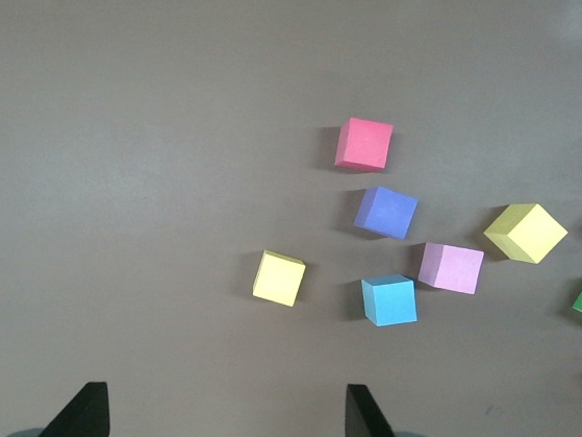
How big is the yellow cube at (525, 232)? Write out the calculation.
Actual span ≈ 8.2 cm
Edge pixels: (504, 212), (547, 253)
Span in pixels = √((547 - 504)² + (253 - 212)²) = 59 px
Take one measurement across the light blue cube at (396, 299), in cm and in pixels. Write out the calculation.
Actual span ≈ 7.1 cm
Edge pixels: (365, 303), (414, 297)
Span in pixels = √((414 - 365)² + (303 - 297)²) = 49 px
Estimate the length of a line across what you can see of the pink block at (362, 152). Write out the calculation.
Actual span ≈ 6.6 cm
Edge pixels: (359, 169), (368, 121)
Span in pixels = √((368 - 359)² + (169 - 121)²) = 49 px
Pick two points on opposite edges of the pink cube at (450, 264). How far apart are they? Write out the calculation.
Actual span ≈ 6.3 cm
Edge pixels: (446, 289), (454, 246)
Span in pixels = √((454 - 446)² + (289 - 246)²) = 44 px
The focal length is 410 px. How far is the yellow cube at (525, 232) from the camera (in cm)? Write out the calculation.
Distance = focal length · actual span / span in pixels = 410 · 8.2 / 59 = 57.0 cm
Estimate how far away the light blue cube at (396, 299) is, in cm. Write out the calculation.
Distance = focal length · actual span / span in pixels = 410 · 7.1 / 49 = 59.4 cm
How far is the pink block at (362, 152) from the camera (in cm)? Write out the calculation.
Distance = focal length · actual span / span in pixels = 410 · 6.6 / 49 = 55.2 cm
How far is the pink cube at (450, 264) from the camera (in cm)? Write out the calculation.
Distance = focal length · actual span / span in pixels = 410 · 6.3 / 44 = 58.7 cm
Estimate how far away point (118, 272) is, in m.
0.638
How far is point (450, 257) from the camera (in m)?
0.575
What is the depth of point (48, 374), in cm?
65.6
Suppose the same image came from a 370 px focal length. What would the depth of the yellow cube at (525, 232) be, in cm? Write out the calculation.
Distance = focal length · actual span / span in pixels = 370 · 8.2 / 59 = 51.4 cm
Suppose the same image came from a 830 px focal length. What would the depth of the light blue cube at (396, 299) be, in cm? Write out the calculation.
Distance = focal length · actual span / span in pixels = 830 · 7.1 / 49 = 120.3 cm
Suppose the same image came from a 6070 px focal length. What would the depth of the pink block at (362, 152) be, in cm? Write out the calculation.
Distance = focal length · actual span / span in pixels = 6070 · 6.6 / 49 = 817.6 cm
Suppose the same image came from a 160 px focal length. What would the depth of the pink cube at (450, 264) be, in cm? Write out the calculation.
Distance = focal length · actual span / span in pixels = 160 · 6.3 / 44 = 22.9 cm
